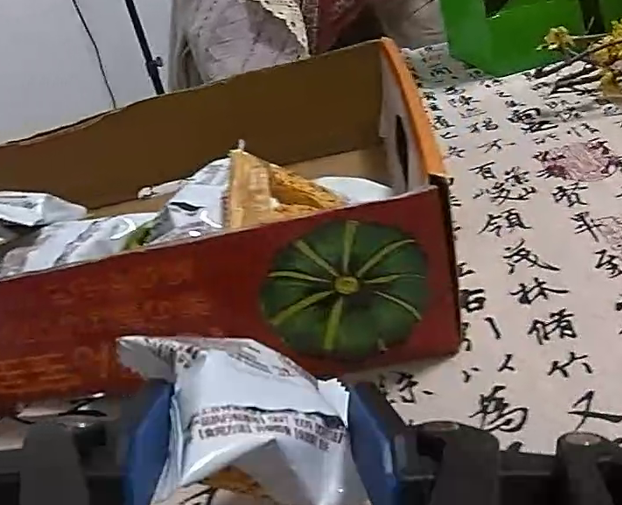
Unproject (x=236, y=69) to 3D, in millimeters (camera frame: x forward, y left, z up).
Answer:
(1064, 123, 308)

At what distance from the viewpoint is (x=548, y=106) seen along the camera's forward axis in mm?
423

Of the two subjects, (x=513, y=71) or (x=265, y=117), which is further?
(x=513, y=71)

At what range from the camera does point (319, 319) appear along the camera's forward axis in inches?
9.05

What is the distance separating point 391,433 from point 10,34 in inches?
64.03

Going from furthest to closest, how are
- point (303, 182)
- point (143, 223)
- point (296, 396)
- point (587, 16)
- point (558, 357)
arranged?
point (587, 16) > point (143, 223) > point (303, 182) > point (558, 357) > point (296, 396)

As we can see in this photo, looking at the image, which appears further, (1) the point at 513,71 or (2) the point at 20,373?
(1) the point at 513,71

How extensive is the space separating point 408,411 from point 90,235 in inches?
7.00

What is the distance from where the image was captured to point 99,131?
1.413ft

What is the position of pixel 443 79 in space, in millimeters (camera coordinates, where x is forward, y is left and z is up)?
(525, -112, 144)

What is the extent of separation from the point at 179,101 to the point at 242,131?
47mm

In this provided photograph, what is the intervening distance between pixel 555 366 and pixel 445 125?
25.1 centimetres

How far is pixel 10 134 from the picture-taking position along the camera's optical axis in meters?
1.378

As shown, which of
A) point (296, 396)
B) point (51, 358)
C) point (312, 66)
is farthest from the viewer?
point (312, 66)

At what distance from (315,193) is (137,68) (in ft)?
5.369

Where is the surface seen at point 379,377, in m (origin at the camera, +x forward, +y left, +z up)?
(0.239, -0.026, -0.046)

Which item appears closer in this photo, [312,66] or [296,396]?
[296,396]

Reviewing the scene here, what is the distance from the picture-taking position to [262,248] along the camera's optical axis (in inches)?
8.42

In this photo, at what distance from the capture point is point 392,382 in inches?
9.26

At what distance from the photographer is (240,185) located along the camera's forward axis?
25.6cm

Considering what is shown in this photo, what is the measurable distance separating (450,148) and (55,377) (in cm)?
27.3

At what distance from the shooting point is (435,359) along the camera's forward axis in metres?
0.240

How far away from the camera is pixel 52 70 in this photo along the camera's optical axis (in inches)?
63.41
